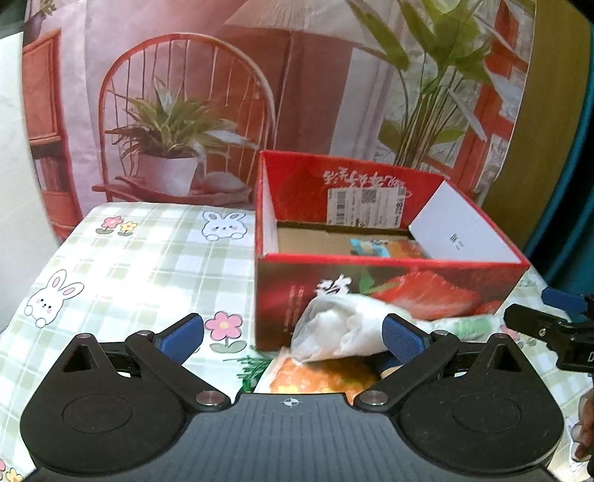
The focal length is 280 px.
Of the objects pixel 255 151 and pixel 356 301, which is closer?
pixel 356 301

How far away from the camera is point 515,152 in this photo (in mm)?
441

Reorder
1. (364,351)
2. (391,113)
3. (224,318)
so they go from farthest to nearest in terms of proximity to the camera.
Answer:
(391,113)
(224,318)
(364,351)

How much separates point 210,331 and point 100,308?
140mm

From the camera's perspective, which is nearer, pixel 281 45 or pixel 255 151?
pixel 281 45

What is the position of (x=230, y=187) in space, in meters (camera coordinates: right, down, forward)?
(-0.119, -0.125, 0.535)

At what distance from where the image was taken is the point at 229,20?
1.080ft

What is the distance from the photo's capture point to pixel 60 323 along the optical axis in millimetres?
234

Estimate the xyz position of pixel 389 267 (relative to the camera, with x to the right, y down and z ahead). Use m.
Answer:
(0.075, 0.013, 0.200)

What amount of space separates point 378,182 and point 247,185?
0.264 m

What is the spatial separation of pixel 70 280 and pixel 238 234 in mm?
260

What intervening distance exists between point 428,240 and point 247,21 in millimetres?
459

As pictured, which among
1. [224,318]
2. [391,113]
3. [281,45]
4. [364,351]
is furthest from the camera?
[391,113]

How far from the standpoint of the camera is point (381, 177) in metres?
0.382

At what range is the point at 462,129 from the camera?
17.33 inches

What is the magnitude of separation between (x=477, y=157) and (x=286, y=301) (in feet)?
1.712

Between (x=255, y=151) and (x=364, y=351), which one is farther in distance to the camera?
(x=255, y=151)

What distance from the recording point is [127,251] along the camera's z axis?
13.62 inches

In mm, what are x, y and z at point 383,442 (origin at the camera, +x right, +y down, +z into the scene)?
(19, 39, 44)

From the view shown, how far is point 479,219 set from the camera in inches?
12.12

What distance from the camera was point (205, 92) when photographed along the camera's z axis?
41.1 cm

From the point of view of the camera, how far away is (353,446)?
44 millimetres

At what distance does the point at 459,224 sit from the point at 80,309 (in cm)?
51.1
